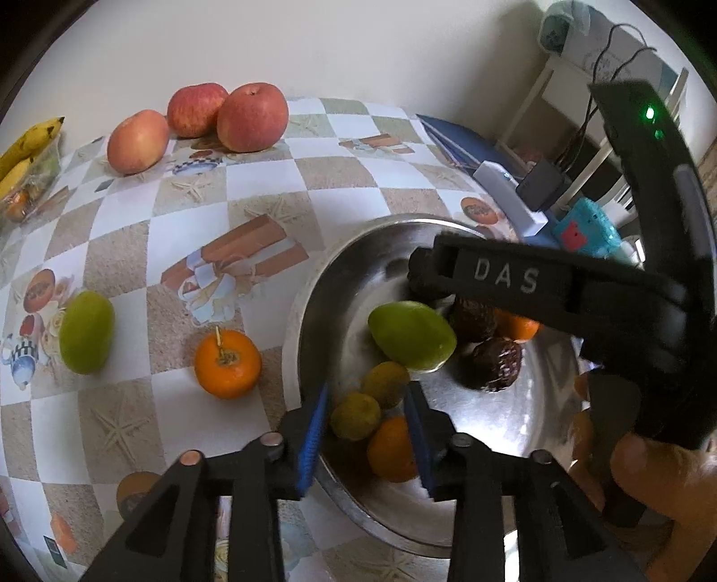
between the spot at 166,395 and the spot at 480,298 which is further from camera the spot at 166,395
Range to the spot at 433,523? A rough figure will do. 12 centimeters
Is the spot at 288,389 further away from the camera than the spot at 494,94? no
